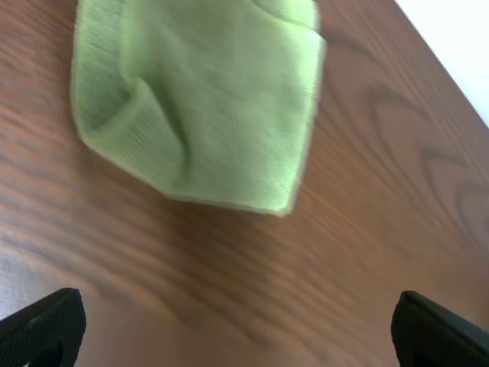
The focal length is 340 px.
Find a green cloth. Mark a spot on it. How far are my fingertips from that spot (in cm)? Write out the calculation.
Where the fingertips would meet: pixel (231, 307), depth ≈ 9.5 cm
Green cloth: pixel (196, 69), depth ≈ 21.7 cm
Forward = object depth − fingertip depth = 21.7 − 9.5 = 12.2 cm
Right of the fingertips ≈ -2.4 cm
Down from the fingertips ≈ -11.0 cm
Straight-line distance = √(forward² + right² + down²) = √(12.2² + (-2.4)² + (-11.0)²) = 16.6 cm
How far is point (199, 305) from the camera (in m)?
0.256
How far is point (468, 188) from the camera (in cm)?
44.1
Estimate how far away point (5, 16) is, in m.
0.181
